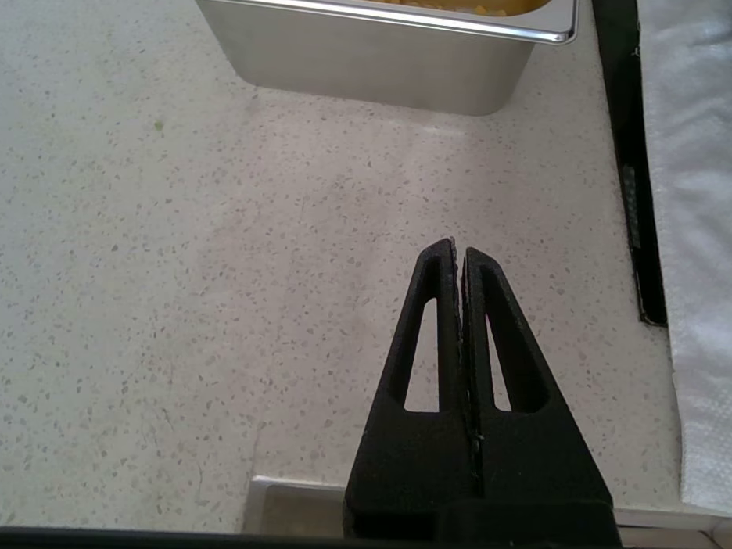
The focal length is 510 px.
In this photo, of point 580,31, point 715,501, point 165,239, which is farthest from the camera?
point 580,31

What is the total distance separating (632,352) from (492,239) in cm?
10.9

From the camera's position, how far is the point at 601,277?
1.022 feet

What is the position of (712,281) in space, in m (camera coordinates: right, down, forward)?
(0.213, 0.004, 0.295)

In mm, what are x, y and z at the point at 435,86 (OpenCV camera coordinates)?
(49, -132, 356)

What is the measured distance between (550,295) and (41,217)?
34.8cm

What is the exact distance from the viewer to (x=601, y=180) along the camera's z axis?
0.347 m

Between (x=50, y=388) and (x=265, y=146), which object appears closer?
(x=50, y=388)

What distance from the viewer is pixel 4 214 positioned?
37.1 centimetres

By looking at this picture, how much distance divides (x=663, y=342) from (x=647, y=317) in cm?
1.7

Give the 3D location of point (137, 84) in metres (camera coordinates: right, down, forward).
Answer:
(-0.181, -0.152, 0.421)

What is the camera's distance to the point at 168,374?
30.6 centimetres

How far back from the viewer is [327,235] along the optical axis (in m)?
0.342

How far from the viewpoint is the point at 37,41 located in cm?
45.4

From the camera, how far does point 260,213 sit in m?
0.354

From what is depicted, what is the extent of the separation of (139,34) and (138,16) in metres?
0.022

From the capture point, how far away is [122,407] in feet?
0.984

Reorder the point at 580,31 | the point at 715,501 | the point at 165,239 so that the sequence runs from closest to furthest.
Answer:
the point at 715,501, the point at 165,239, the point at 580,31

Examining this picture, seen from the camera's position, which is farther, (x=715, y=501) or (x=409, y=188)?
(x=409, y=188)

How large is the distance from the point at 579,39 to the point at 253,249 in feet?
1.053

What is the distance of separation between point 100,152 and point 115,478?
23.6 cm

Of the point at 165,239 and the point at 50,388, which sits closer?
the point at 50,388

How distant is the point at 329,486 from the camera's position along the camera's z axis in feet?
0.885
